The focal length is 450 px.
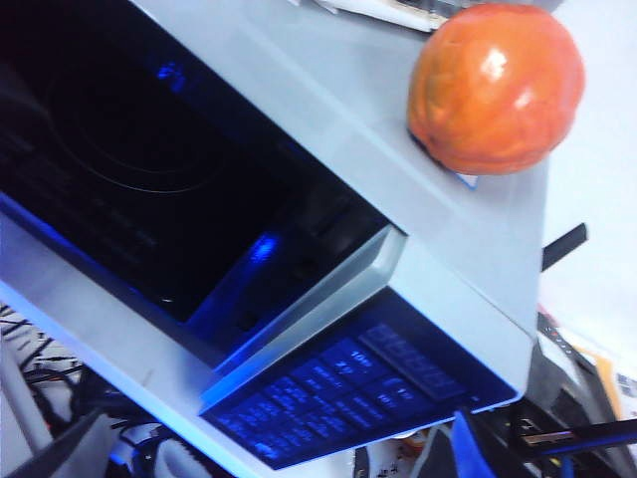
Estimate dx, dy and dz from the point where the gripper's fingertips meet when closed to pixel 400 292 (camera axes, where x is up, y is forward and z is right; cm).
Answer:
(1.6, 8.1, 3.9)

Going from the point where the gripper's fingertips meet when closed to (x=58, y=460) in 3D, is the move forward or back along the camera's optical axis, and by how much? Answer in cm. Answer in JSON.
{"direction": "back", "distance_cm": 1.9}

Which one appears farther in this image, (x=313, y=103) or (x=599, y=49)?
(x=599, y=49)

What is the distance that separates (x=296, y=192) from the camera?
20.7 centimetres

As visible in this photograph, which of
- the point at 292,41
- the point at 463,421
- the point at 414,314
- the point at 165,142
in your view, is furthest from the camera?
the point at 165,142

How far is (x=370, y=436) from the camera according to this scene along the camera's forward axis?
0.846 ft

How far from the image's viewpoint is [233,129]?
0.198 metres

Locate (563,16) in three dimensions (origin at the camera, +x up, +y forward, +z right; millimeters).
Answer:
(225, 462, 244)

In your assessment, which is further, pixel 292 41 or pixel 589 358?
pixel 589 358

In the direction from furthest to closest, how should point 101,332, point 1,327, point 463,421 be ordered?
point 1,327 → point 101,332 → point 463,421

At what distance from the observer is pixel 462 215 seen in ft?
0.725

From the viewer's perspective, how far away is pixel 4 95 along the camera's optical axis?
36.4 centimetres

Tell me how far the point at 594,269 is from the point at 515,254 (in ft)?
1.588

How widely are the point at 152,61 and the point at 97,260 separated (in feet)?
0.662

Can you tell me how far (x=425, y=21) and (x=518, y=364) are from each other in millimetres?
216

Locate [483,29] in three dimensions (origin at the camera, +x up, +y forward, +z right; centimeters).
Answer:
(8.4, 18.5, 6.4)

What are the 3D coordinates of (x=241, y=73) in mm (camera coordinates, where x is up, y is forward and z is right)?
(68, 188, -34)

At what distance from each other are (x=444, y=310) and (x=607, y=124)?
1.470 ft

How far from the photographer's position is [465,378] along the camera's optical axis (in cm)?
19.4

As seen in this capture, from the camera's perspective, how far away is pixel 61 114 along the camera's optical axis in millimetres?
380

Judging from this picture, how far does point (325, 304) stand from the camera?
0.211m

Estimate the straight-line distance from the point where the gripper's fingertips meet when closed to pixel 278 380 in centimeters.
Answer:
17.0

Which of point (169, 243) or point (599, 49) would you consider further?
point (599, 49)

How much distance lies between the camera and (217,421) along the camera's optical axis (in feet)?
1.085

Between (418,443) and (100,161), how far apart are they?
1.231 feet

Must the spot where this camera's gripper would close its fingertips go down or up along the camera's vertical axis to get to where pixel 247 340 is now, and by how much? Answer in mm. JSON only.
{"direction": "down", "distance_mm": 33}

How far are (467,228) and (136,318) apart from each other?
0.273 meters
